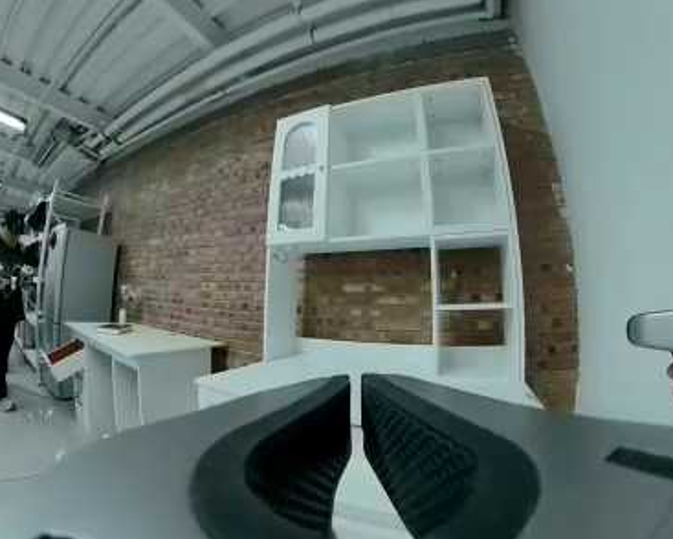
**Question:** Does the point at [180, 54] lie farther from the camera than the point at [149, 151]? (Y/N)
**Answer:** N

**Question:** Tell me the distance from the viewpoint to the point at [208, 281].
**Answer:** 1.71 m

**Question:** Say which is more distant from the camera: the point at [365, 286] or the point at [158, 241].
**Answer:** the point at [158, 241]

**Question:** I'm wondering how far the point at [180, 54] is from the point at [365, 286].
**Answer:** 2.25 m

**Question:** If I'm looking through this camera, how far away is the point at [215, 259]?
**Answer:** 1.70 m

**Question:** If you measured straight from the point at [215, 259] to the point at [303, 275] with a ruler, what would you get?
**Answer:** 0.67 m

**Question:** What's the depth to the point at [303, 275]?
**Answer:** 1.44 m

